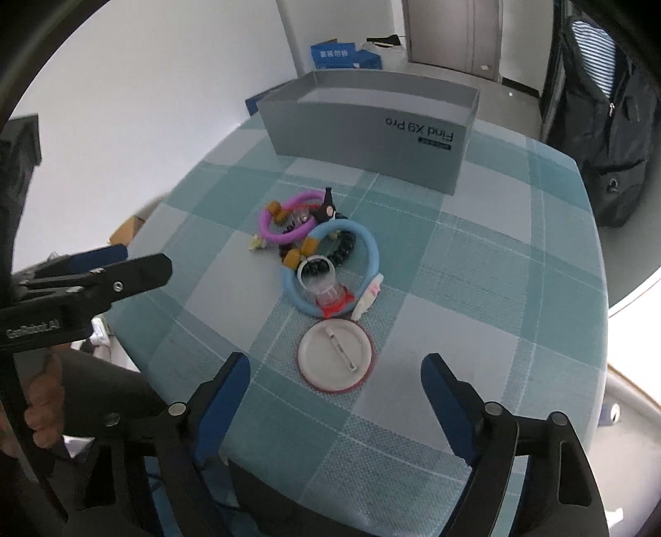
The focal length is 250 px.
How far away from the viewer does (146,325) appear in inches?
6.50

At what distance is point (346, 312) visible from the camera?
14.3cm

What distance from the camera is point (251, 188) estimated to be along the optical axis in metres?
0.213

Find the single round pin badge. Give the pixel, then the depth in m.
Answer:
(337, 355), 0.135 m

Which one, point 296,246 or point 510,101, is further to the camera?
point 510,101

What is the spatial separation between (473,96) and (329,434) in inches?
11.06

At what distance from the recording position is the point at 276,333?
14.7 cm

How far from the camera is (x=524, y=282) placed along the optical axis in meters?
0.133

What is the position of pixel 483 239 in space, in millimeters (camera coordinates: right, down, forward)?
(100, -32, 152)

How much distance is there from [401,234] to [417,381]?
9.5 cm

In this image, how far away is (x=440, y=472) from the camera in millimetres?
96

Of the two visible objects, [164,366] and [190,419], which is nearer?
[190,419]

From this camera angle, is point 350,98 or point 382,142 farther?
point 350,98

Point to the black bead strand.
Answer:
(343, 248)

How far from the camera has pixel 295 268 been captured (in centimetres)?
15.1

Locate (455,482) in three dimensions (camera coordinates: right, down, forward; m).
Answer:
(0.060, 0.100, 0.091)

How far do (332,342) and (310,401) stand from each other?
1.39 inches

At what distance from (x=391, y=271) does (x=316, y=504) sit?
0.143m

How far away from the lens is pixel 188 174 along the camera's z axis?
254 mm

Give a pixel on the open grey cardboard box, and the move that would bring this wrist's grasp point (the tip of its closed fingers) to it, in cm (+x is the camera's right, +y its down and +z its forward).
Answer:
(368, 136), offset (2.2, -14.8, 3.7)
